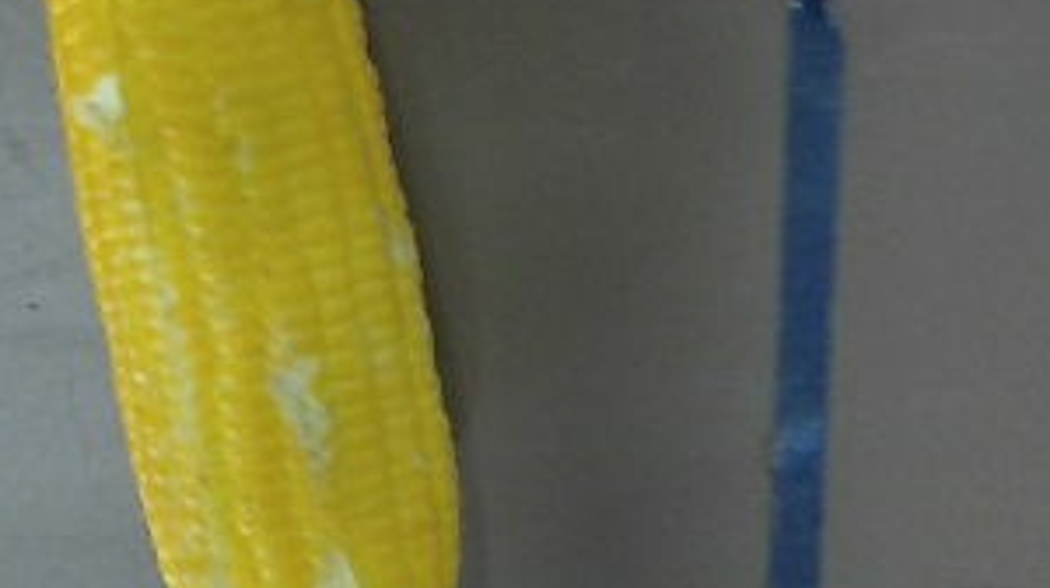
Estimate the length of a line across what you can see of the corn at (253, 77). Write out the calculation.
Physical size: about 4.7 cm
Opposite edges: (65, 118), (366, 53)
Apparent size = sqrt((366 - 65)^2 + (118 - 53)^2) = 308 px
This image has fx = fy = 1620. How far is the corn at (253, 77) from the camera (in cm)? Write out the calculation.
Distance from the camera = focal length * physical size / apparent size = 1620 * 4.7 / 308 = 24.7 cm
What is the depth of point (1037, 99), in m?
0.259
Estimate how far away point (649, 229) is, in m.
0.265
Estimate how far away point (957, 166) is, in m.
0.262
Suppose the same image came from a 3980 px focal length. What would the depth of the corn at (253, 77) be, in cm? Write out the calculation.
Distance from the camera = focal length * physical size / apparent size = 3980 * 4.7 / 308 = 60.7 cm
